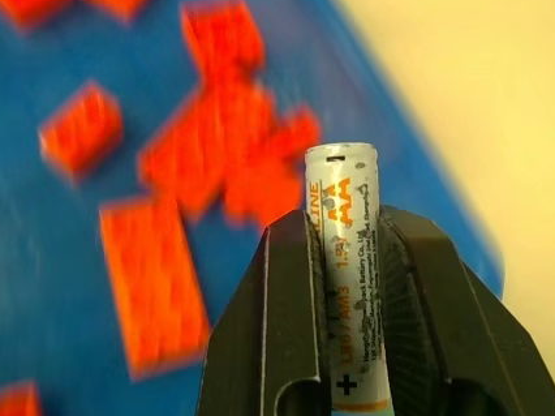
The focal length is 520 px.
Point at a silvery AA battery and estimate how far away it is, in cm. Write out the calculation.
Pixel: (347, 266)
Edge pixels: (340, 142), (353, 411)
Span in the image = √((353 − 340)² + (411 − 142)²) = 269 px
Real span ≈ 4.6 cm
Distance = focal length × real span ÷ span in the image = 520 × 4.6 ÷ 269 = 8.9 cm
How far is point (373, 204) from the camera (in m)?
0.093
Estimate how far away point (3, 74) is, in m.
0.213
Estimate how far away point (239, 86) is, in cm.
22.3
